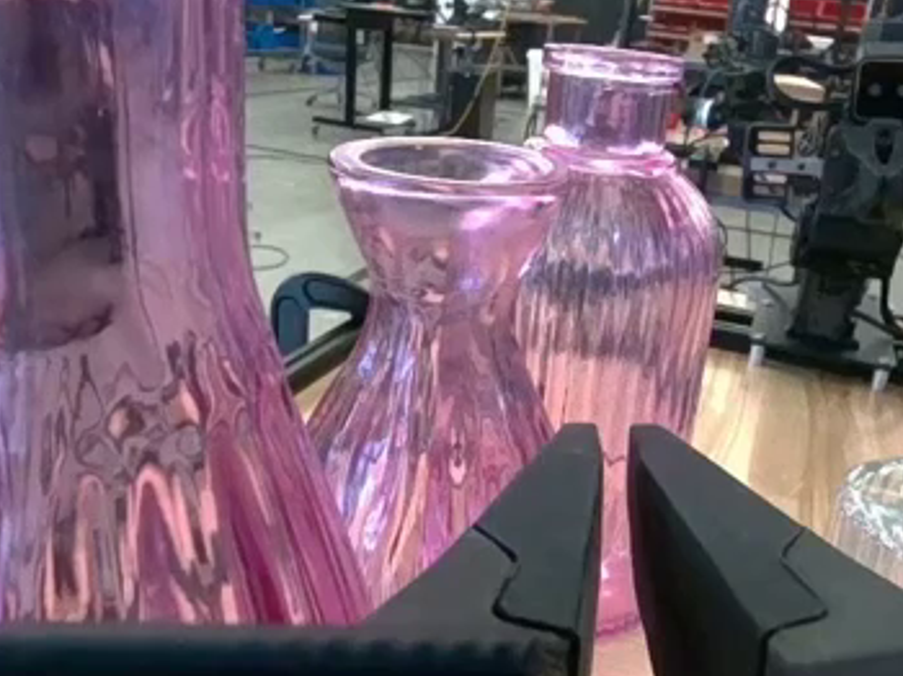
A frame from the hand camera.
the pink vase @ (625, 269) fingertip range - 2.7 inches.
